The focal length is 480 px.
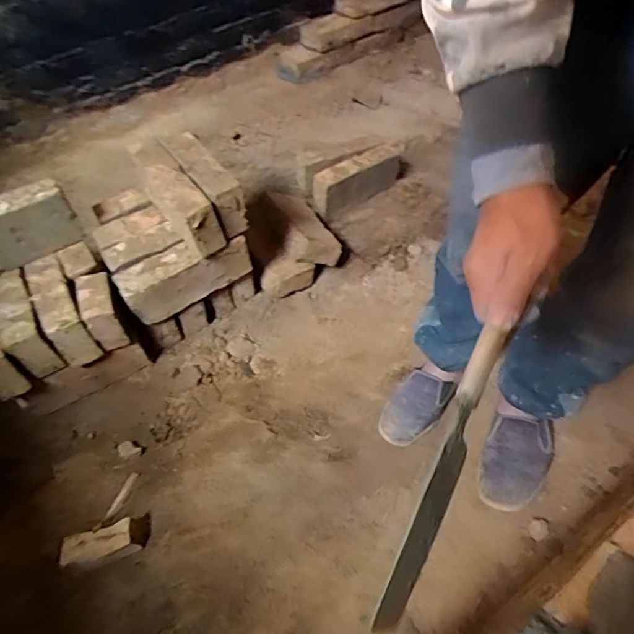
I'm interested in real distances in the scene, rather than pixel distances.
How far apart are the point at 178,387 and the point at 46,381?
0.792 feet

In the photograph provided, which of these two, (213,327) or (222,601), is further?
(213,327)

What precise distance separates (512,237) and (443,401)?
58.3 cm

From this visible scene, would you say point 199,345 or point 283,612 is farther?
point 199,345

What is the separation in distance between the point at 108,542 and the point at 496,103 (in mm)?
799

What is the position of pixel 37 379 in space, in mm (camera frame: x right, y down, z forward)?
(-523, 116, 904)

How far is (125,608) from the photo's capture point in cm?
75.3

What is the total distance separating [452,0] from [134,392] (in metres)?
0.887

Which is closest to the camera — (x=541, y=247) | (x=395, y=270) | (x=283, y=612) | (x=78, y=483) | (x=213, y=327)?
(x=541, y=247)

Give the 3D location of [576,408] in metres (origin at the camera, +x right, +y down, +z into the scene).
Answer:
(0.429, 0.152, 0.797)

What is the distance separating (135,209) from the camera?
102.2 cm

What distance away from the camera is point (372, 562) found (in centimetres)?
76.4

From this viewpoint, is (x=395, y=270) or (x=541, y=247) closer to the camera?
(x=541, y=247)

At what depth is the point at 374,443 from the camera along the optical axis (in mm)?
921

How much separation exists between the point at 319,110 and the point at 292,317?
1000 millimetres

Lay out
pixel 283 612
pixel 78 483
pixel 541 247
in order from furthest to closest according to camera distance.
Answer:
1. pixel 78 483
2. pixel 283 612
3. pixel 541 247

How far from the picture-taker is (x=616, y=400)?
0.922 metres

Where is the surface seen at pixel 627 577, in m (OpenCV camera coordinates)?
(0.279, 0.234, 0.433)

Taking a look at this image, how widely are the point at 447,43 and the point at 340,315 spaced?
78.7cm

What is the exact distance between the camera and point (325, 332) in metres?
1.115

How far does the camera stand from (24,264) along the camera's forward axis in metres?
0.900

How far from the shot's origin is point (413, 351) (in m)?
1.050

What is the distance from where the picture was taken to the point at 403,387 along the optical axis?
95.1 cm
